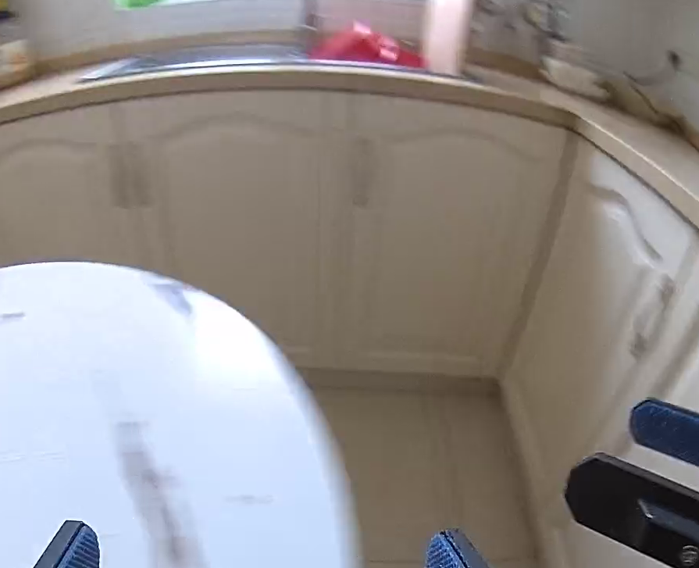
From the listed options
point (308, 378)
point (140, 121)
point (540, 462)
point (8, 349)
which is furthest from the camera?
point (308, 378)

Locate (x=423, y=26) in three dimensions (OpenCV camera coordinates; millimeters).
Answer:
(239, -743, 1284)

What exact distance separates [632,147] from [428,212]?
429mm

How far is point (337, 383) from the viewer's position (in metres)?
1.218

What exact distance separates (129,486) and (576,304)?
2.861 ft

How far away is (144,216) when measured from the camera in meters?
0.947

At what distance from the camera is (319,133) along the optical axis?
0.887 meters

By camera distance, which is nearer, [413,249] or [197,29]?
[413,249]

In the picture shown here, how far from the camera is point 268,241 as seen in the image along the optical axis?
100.3cm

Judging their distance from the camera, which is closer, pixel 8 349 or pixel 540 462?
pixel 8 349

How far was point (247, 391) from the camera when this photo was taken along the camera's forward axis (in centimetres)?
30.0

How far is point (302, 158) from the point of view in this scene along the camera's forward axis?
91.1cm

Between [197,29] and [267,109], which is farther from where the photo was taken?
[197,29]

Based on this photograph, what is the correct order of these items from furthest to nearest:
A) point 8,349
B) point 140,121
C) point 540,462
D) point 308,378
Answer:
point 308,378, point 540,462, point 140,121, point 8,349

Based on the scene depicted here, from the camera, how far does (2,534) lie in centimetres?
19.3

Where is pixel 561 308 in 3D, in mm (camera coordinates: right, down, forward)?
(434, 28, 954)

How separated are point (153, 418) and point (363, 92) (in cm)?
72.8

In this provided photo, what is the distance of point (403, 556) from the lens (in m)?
0.895

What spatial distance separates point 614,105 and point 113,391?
1.417 meters

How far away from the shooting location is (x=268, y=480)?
24.6 centimetres

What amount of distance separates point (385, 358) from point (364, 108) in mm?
593

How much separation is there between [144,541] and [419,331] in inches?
38.42

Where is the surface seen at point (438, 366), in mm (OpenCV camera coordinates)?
(221, 193, 1207)
